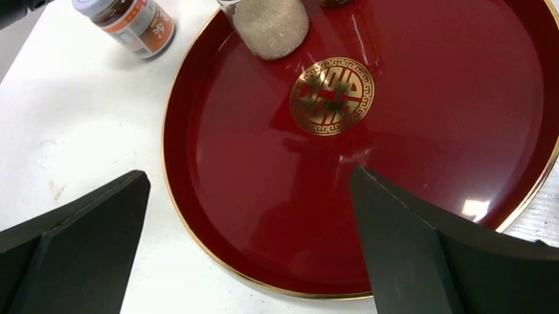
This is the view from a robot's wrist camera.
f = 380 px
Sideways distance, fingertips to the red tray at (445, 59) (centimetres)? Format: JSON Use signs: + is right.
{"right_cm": 13.9}
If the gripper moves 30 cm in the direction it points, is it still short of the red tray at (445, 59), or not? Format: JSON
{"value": false}
